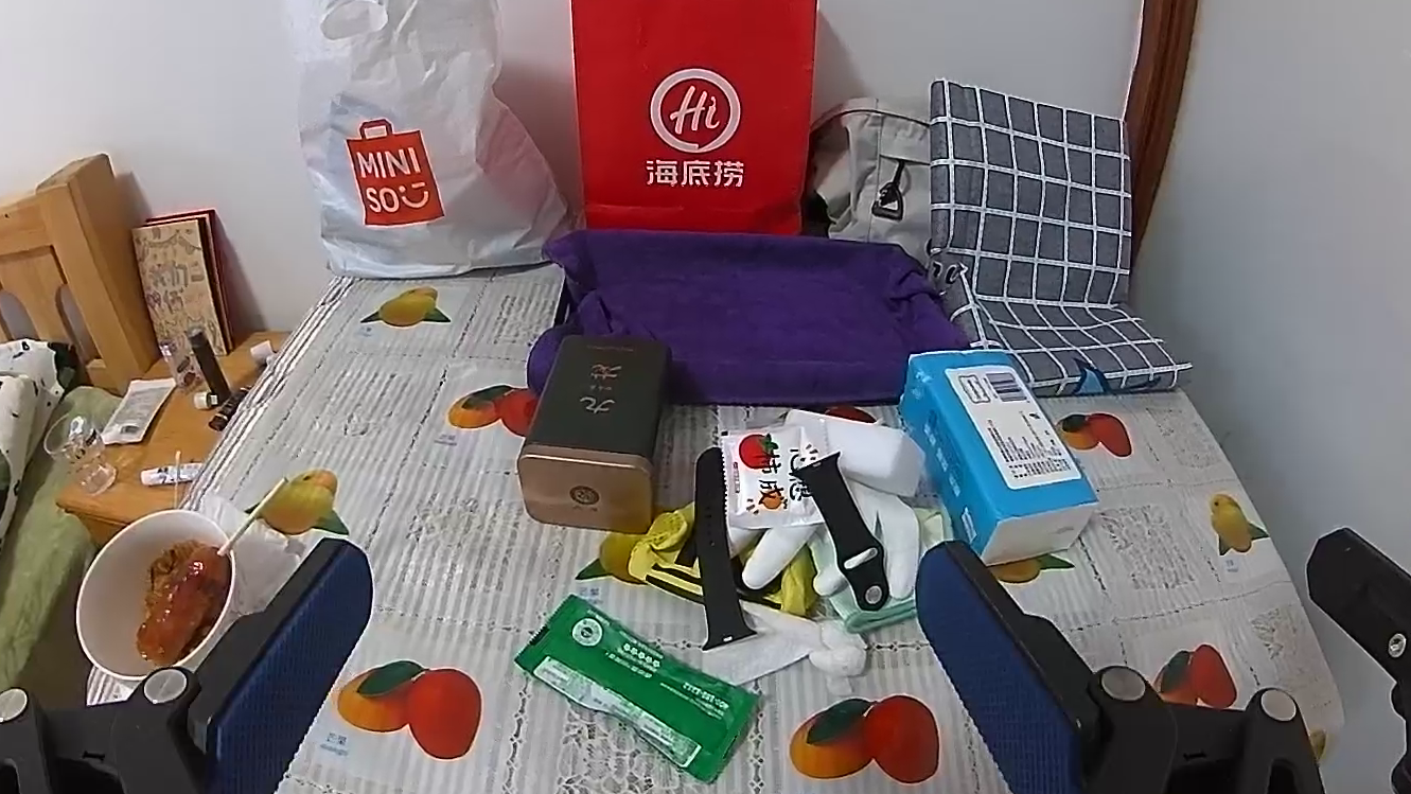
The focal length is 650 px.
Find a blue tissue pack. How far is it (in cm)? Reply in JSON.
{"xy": [1012, 491], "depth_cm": 34.7}
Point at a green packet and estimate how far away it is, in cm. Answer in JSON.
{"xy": [582, 653], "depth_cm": 33.0}
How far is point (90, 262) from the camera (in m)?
0.675
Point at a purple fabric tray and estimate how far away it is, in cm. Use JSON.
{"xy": [759, 318], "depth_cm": 58.0}
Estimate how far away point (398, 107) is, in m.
0.499
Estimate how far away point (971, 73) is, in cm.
65.5
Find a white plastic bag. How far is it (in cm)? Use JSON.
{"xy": [423, 170], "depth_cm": 53.4}
